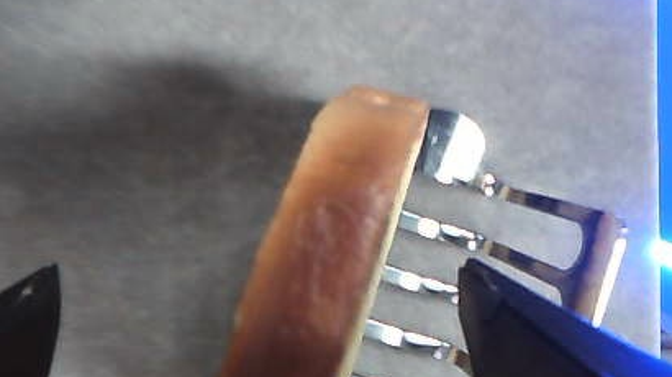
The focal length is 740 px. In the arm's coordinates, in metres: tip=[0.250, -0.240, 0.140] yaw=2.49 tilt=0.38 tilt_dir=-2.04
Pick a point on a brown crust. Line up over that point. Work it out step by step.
Brown crust: pixel (297, 317)
Going straight down, the gripper lands at: (271, 296)
Gap right in the picture ≈ 0.005 m
Gap up in the picture ≈ -0.003 m
Picture right, in the arm's axes = (cos(yaw), sin(yaw)) = (cos(2.49), sin(2.49)) = (-0.795, 0.606)
Picture up, in the arm's axes = (-sin(yaw), cos(yaw)) = (-0.606, -0.795)
Move = gap right · picture right + gap up · picture up = 0.005 · (-0.795, 0.606) + (-0.003) · (-0.606, -0.795) = (-0.002, 0.005) m
Goal = tip + move = (0.250, -0.240) + (-0.002, 0.005) = (0.248, -0.235) m
Distance to move = √((-0.002)² + 0.005²) = 0.005 m
Already lined up (within 0.02 m)? 0.005 < 0.02, so yes
